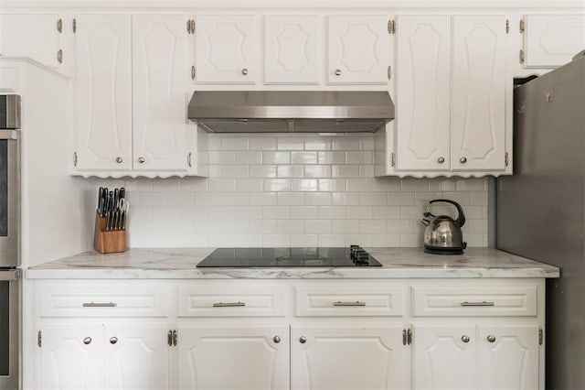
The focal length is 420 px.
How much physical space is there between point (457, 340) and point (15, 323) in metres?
2.15

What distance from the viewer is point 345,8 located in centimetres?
242

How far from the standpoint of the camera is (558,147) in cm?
203

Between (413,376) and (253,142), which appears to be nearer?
(413,376)

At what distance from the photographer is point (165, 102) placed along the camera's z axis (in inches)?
95.1

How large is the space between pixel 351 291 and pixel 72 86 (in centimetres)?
191

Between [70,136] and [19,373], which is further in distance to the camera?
[70,136]

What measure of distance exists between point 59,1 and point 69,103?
584 millimetres

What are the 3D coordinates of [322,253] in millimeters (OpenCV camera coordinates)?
(180, 351, 2561)

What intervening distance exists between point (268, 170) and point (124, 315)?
1.21 metres

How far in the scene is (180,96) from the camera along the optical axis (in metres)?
2.42

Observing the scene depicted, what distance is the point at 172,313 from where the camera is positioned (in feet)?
6.87

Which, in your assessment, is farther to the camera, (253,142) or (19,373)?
(253,142)

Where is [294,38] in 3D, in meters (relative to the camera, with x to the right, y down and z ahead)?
(0.01, -0.89, 2.42)

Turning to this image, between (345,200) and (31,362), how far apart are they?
1945 mm

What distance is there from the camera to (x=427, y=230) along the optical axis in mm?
2586

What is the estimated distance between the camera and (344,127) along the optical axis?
2.60 m

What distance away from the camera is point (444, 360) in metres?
2.10

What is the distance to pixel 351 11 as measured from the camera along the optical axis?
7.95 ft

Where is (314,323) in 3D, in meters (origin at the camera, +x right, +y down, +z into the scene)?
(0.11, 0.64, 2.11)

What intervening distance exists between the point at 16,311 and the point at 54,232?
443 mm
